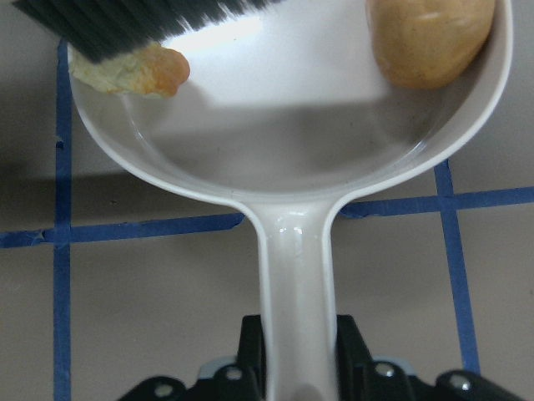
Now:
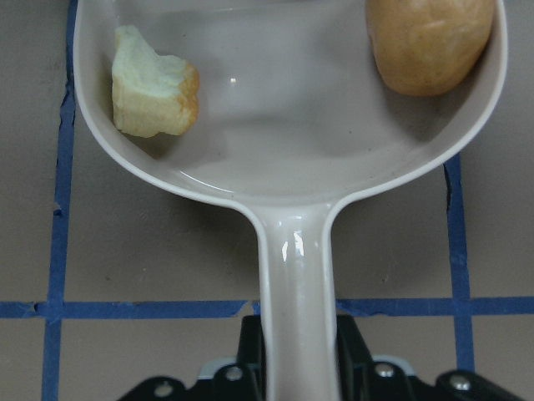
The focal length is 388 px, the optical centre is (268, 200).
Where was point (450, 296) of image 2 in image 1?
[436, 194]
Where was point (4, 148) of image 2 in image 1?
[4, 89]
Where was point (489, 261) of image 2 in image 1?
[468, 160]
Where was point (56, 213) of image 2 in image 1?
[58, 145]
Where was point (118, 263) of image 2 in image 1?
[121, 187]
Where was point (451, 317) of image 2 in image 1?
[438, 213]
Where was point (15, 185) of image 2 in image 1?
[17, 122]
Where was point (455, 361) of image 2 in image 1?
[445, 254]
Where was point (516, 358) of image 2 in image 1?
[501, 246]
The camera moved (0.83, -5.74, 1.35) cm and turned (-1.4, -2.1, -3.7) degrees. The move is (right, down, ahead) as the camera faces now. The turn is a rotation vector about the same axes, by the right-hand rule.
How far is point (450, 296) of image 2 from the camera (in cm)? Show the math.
Same point in image 1: (436, 194)
Lens distortion: small
Without the rotation = (436, 194) rotated by (1.4, 2.1, 3.7) degrees = (454, 196)
Shift in y = 196 − 296 = -100 px
Pixels from centre = 196 − 200 = -4 px
Depth = (focal length × move down − pixels from centre × move ahead) ÷ shift = (388 × (-5.74) − (-4) × 1.35) ÷ (-100) = (-2227.12 − (-5.4)) ÷ (-100) = -2221.72 ÷ (-100) = 22.2 cm
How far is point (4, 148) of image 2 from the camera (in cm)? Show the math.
Same point in image 1: (4, 89)
Lens distortion: small
Without the rotation = (4, 89) rotated by (1.4, 2.1, 3.7) degrees = (30, 65)
Shift in y = 65 − 148 = -83 px
Pixels from centre = 65 − 200 = -135 px
Depth = (focal length × move down − pixels from centre × move ahead) ÷ shift = (388 × (-5.74) − (-135) × 1.35) ÷ (-83) = (-2227.12 − (-182.25)) ÷ (-83) = -2044.87 ÷ (-83) = 24.6 cm
